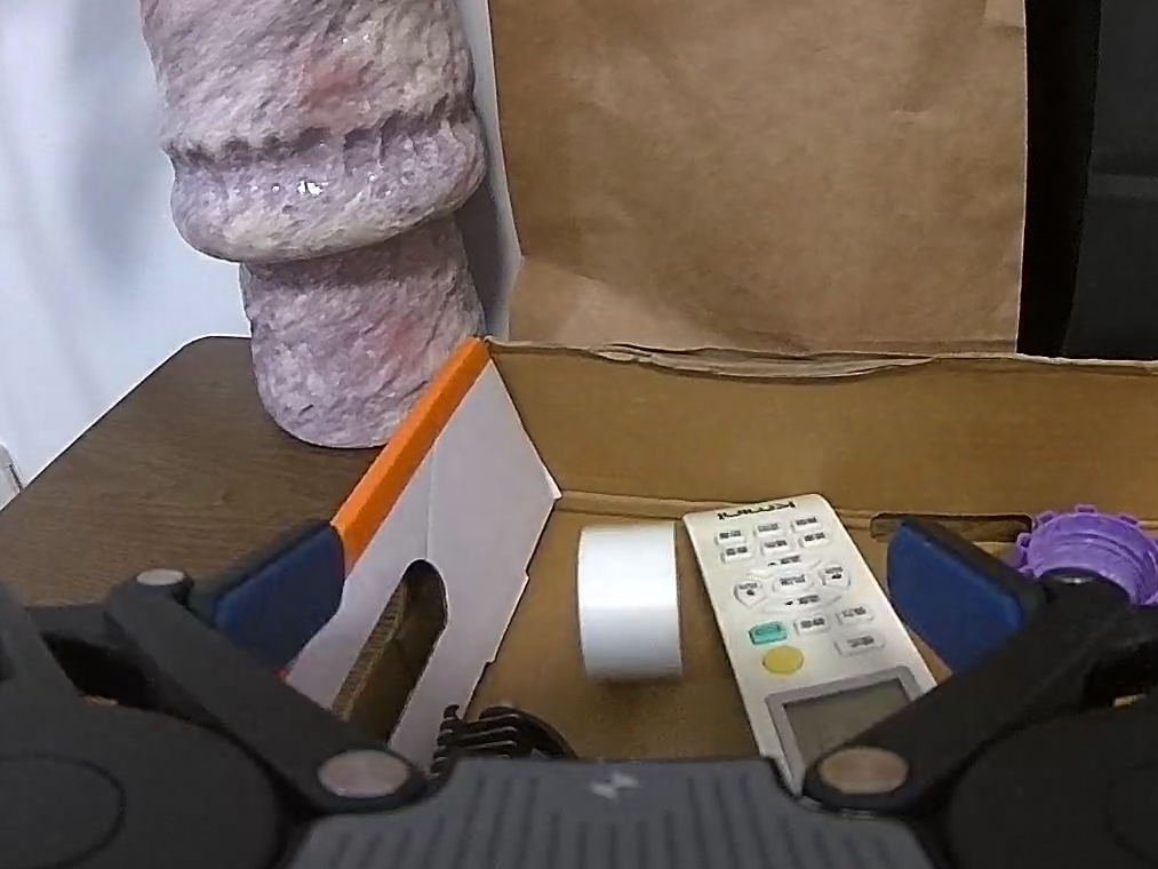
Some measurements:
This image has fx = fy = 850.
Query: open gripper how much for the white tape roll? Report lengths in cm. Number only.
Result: 2.6
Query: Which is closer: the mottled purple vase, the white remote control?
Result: white remote control
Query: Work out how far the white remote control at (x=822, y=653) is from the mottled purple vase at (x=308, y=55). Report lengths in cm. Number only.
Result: 24.4
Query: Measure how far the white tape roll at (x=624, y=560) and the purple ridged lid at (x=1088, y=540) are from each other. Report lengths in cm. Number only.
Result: 14.8
